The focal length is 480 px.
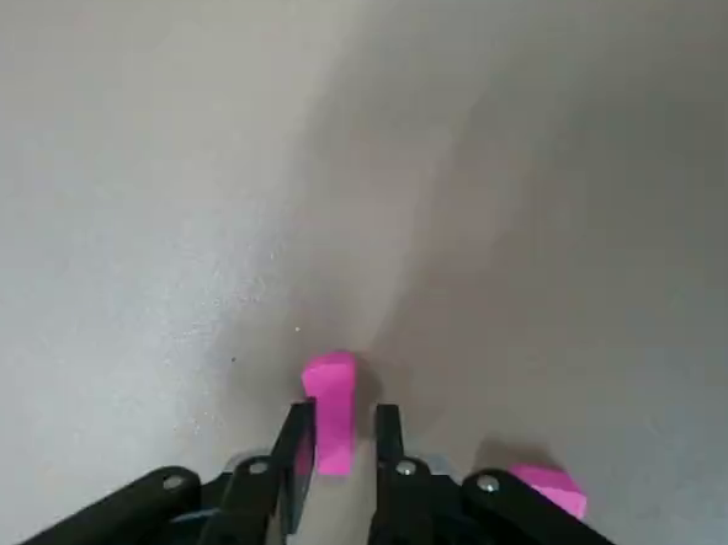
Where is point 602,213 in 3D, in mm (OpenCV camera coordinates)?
(76, -19, 151)

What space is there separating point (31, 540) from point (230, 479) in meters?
0.036

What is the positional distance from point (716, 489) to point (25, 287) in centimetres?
24.5

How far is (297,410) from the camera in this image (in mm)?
142

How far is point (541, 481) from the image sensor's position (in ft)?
0.506

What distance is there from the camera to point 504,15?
144 mm

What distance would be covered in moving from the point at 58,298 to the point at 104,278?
0.057ft

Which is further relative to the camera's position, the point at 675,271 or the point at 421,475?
the point at 675,271

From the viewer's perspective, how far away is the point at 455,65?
0.482 feet

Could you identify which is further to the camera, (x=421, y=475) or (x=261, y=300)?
(x=261, y=300)

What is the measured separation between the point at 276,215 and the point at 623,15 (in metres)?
0.123

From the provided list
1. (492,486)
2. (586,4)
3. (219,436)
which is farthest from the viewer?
(219,436)

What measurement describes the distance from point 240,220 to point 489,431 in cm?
10.9

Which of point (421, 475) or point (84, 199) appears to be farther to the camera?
point (84, 199)

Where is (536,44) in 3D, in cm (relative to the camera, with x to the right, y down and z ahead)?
(5.3, -7.0, 14.5)

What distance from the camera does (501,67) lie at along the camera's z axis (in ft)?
0.481

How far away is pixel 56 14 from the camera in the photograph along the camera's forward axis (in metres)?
0.149

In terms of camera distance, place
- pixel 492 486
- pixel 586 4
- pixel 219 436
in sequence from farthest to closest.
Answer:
pixel 219 436
pixel 586 4
pixel 492 486

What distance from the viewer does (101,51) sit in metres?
0.150

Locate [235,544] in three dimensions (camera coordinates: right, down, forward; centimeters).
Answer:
(-2.1, 4.5, 7.8)

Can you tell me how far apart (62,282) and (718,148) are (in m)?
0.216

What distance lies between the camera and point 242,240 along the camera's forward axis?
0.156 metres

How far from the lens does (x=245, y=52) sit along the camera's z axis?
0.148 metres
